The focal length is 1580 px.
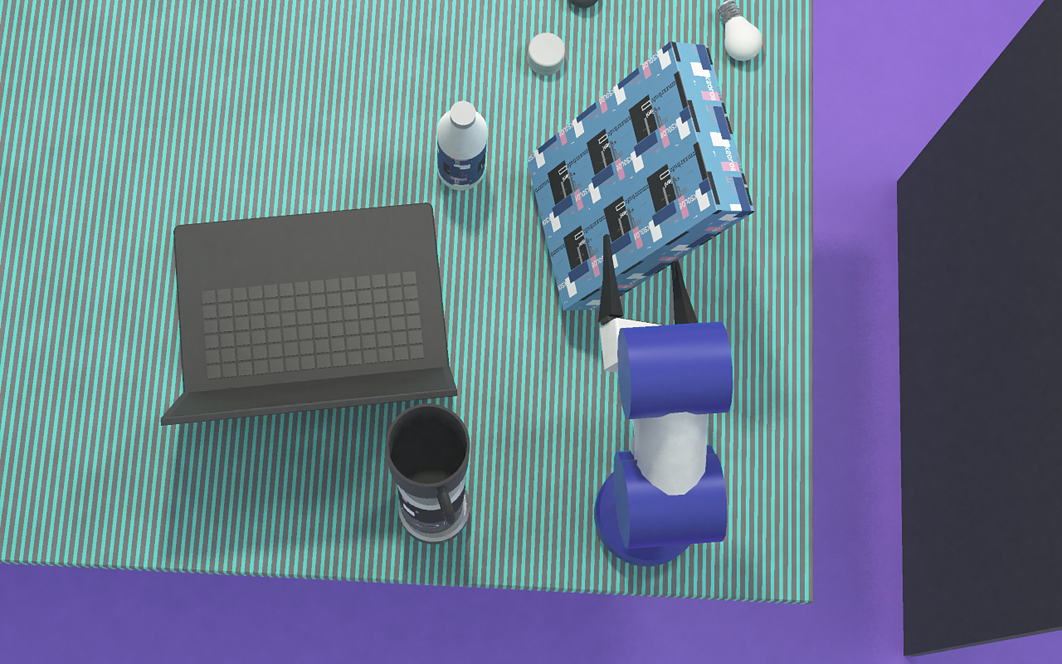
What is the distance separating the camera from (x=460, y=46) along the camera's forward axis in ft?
6.739

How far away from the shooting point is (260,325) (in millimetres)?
1932

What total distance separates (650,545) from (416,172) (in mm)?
603

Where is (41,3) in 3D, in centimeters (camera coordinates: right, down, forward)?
(-63.2, -42.4, 203.7)

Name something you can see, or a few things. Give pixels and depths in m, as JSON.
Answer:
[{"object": "bottle", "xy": [461, 147], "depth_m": 1.872}, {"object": "bulb", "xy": [739, 33], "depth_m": 2.029}]

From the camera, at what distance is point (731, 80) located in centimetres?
206.3

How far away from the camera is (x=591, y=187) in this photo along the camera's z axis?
1.860 meters

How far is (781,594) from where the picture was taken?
189.8cm

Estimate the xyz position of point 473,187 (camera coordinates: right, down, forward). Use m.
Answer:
(-0.073, -0.184, 2.005)

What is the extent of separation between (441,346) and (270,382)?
0.212 meters

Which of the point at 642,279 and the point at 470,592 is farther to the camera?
the point at 470,592

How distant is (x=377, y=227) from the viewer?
77.68 inches

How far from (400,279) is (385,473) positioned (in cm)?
24.2

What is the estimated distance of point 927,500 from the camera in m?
2.529

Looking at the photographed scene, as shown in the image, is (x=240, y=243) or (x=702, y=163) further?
(x=240, y=243)

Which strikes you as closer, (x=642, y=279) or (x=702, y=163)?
(x=702, y=163)

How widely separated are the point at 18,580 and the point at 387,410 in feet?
3.156

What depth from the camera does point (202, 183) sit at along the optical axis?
198.7 cm
